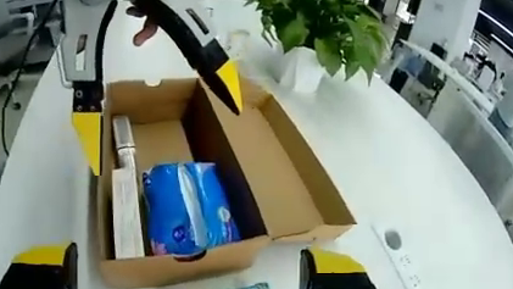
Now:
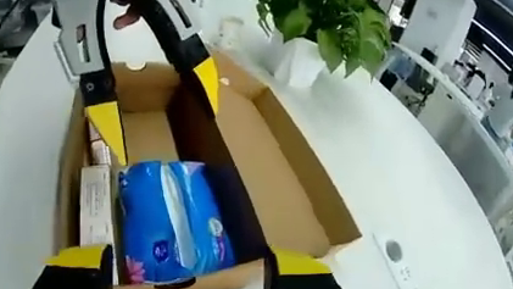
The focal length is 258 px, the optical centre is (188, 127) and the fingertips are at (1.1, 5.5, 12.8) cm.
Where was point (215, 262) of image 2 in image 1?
[223, 241]
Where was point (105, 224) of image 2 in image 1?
[133, 214]
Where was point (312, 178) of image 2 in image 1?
[311, 174]
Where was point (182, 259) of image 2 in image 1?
[196, 239]
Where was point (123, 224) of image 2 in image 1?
[148, 215]
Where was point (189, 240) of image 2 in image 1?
[202, 225]
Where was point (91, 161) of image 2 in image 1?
[118, 165]
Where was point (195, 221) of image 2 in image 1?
[207, 210]
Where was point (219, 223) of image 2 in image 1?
[227, 211]
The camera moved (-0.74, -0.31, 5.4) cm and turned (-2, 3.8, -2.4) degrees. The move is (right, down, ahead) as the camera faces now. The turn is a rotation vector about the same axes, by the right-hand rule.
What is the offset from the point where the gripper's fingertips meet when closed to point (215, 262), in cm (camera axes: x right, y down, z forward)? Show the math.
Same point in image 1: (223, 241)
Lens distortion: too large to triangulate
Estimated depth ≈ 19.2 cm
Right of the camera ≈ 2.2 cm
Down from the camera ≈ 11.2 cm
Offset = (right, down, depth) - fingertips = (2.2, 11.2, 19.2) - (1.1, 5.5, 12.8) = (1.1, 5.7, 6.4) cm
Between the fingers? no
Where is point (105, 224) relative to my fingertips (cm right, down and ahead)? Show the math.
Same point in image 1: (133, 214)
Lens distortion: too large to triangulate
Estimated depth ≈ 19.2 cm
Right of the camera ≈ -6.8 cm
Down from the camera ≈ 7.9 cm
Offset = (right, down, depth) - fingertips = (-6.8, 7.9, 19.2) - (1.1, 5.5, 12.8) = (-7.9, 2.4, 6.4) cm
Between the fingers? no
